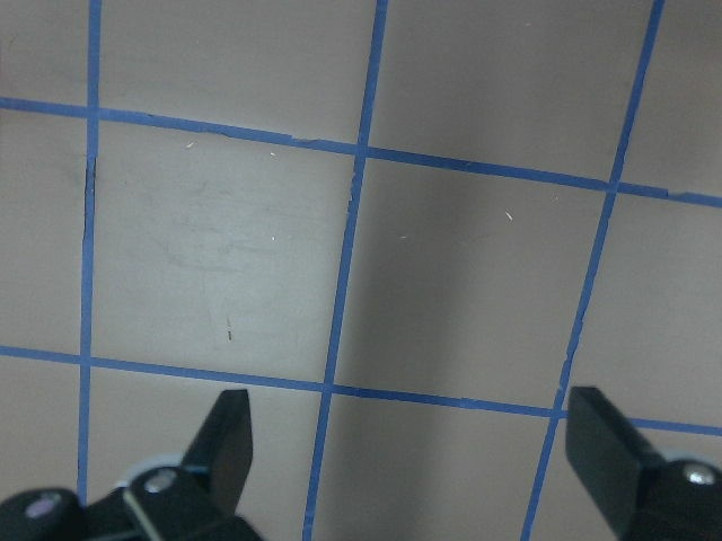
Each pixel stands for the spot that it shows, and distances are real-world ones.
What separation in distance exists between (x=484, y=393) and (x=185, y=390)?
305 millimetres

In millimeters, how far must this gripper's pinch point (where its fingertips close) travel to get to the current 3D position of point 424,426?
415

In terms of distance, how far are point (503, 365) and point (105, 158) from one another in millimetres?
430

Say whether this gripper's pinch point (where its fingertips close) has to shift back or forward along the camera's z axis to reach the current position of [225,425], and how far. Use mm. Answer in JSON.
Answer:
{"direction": "back", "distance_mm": 37}

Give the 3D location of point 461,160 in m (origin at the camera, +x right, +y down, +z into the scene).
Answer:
(0.085, -0.100, 0.489)

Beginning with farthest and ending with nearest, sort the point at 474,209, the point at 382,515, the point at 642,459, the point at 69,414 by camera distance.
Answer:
1. the point at 382,515
2. the point at 69,414
3. the point at 474,209
4. the point at 642,459

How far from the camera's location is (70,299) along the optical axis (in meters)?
0.506

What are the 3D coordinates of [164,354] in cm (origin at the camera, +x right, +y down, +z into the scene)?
(-20.4, 8.5, 52.2)

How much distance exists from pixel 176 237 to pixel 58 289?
0.126 meters

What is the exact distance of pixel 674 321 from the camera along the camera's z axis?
0.534 m

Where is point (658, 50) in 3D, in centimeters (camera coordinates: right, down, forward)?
(25.8, -19.7, 47.2)

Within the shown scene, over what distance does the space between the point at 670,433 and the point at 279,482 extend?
1.386ft

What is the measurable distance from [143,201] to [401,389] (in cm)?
30.9

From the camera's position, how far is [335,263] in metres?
0.507

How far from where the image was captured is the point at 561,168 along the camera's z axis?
49.4 cm

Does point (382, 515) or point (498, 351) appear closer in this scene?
point (498, 351)

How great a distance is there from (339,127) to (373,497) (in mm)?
387

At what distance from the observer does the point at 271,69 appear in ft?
1.523

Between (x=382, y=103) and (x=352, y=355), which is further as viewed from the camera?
(x=352, y=355)

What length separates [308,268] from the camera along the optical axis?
50.8cm

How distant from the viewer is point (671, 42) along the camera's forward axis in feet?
1.543

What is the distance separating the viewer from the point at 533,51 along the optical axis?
468 mm

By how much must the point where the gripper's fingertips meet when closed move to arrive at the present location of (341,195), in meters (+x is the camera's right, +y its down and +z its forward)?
(-0.038, -0.107, 0.333)

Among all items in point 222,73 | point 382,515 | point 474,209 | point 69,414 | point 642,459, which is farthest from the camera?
point 382,515

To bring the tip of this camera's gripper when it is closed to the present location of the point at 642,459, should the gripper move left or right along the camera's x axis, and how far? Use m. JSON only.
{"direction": "right", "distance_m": 0.044}

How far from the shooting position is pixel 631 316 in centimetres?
53.1
